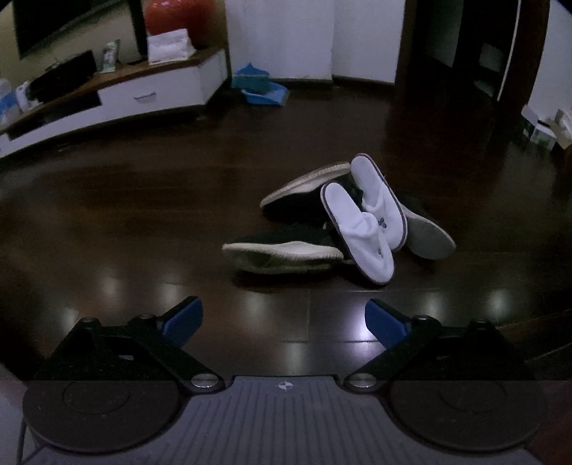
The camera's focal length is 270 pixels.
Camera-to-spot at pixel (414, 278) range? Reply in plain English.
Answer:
That's 584 millimetres.
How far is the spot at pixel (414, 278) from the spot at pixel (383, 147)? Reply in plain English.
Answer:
Roughly 576 millimetres.
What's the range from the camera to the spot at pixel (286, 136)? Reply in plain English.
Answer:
Depth: 966 millimetres.
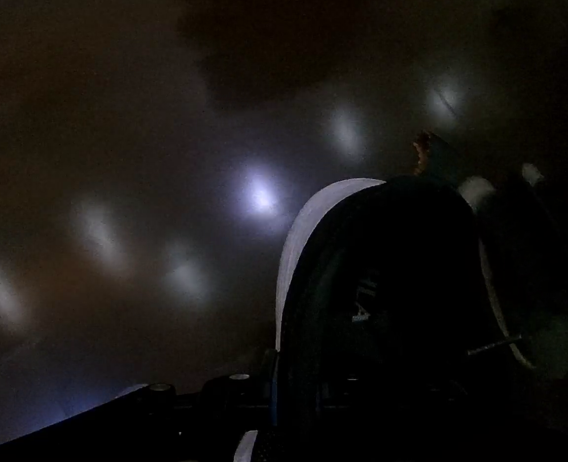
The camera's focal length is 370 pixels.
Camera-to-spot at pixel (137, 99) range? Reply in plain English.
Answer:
That's 349 millimetres.
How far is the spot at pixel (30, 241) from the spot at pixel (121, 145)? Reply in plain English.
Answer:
Roughly 131 millimetres.
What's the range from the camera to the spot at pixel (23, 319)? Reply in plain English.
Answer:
Depth: 285 millimetres.
